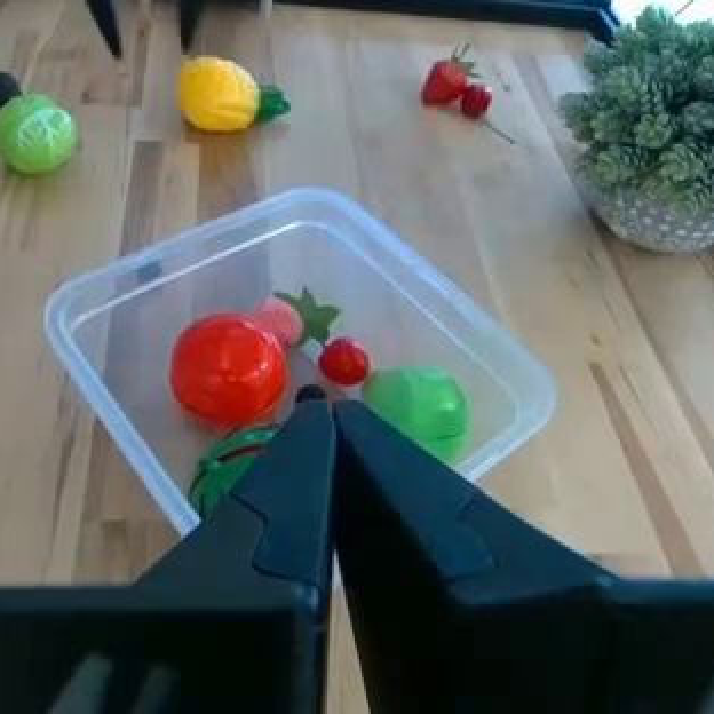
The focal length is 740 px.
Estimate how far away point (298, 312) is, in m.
0.398
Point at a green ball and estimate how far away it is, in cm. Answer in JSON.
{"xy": [37, 138], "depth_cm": 45.1}
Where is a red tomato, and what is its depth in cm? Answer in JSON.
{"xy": [232, 371], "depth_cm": 33.1}
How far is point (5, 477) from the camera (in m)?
0.334
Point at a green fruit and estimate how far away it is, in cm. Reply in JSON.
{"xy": [415, 397], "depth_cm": 31.1}
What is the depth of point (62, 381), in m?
0.373
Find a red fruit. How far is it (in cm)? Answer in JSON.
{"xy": [342, 358], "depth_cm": 36.3}
